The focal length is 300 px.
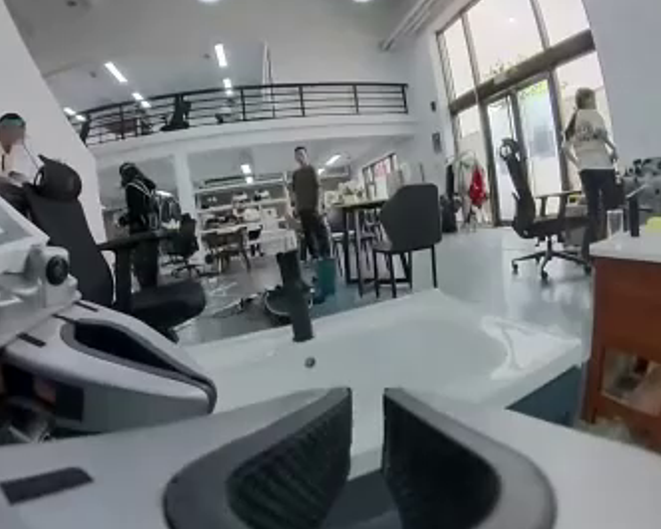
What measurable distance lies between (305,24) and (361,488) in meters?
7.57

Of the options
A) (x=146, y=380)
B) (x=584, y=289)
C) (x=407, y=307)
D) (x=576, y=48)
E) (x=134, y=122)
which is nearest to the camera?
(x=146, y=380)

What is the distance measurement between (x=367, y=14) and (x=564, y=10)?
4539 mm

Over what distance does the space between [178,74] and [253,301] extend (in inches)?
227.52

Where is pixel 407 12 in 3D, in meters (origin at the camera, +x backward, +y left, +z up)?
(-4.863, -1.435, 5.173)

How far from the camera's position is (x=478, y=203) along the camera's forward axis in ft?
16.17

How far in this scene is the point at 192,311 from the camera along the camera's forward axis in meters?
1.15

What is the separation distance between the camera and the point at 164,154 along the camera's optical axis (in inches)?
220.88

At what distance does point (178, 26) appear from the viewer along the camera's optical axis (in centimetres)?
483.3

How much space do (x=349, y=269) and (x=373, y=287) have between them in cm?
37.8

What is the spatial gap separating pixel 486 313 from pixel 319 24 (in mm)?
7382

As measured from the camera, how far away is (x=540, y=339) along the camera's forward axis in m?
0.39

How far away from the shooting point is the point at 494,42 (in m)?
3.83

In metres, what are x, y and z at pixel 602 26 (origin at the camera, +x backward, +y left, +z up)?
(-1.901, -2.896, 2.612)

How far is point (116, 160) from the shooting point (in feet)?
17.74

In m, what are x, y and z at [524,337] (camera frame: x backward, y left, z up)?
(-0.405, -0.298, -0.118)

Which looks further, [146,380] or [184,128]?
[184,128]

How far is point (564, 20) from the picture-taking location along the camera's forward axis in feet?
8.28

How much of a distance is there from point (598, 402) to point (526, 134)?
4425 millimetres

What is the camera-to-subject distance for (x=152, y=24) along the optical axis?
4.63 m

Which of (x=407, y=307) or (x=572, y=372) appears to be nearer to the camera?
(x=572, y=372)

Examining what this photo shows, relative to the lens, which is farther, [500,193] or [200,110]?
[200,110]

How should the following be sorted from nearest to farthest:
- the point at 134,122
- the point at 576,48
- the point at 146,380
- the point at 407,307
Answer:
the point at 146,380 → the point at 407,307 → the point at 576,48 → the point at 134,122
